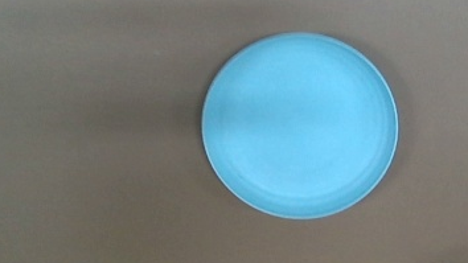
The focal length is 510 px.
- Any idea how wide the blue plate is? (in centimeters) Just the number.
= 20.3
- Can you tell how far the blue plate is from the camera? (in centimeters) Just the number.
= 54.3
